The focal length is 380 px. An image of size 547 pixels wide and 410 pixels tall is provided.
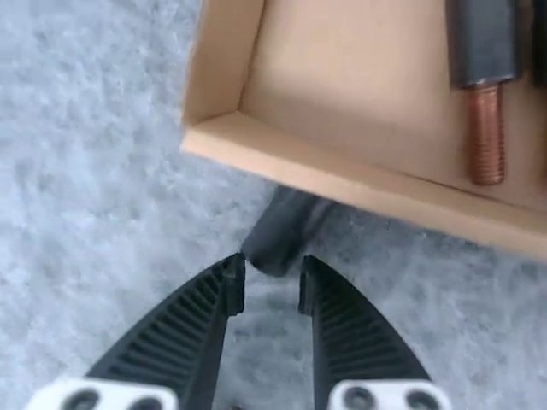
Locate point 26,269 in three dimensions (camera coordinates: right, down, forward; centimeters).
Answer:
(-11.8, 3.0, 17.9)

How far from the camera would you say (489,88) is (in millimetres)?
130

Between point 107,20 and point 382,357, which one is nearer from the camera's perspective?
point 382,357

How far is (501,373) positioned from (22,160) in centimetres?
22.5

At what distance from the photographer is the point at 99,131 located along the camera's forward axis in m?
0.169

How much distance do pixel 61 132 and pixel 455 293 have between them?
182 mm

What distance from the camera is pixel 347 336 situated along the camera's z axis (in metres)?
0.093

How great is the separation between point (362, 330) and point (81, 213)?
137 millimetres

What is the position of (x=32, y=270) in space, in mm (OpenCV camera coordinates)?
(-115, 30, 178)

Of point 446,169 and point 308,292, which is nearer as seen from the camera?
point 308,292

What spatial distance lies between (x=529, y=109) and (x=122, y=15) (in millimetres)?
166

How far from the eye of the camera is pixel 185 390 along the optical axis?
3.11 inches

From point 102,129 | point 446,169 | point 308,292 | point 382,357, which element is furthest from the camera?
point 102,129

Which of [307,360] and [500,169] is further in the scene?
[307,360]

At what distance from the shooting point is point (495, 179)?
13.6cm

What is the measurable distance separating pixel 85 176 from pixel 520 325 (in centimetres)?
19.1

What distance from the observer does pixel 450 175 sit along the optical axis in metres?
0.148

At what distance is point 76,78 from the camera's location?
0.169m

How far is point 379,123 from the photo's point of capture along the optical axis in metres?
0.150

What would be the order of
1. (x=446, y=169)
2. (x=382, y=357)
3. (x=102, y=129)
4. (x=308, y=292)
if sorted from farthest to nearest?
(x=102, y=129), (x=446, y=169), (x=308, y=292), (x=382, y=357)

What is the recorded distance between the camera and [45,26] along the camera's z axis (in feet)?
0.558

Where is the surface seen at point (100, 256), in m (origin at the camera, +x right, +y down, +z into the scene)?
(-0.081, 0.023, 0.173)
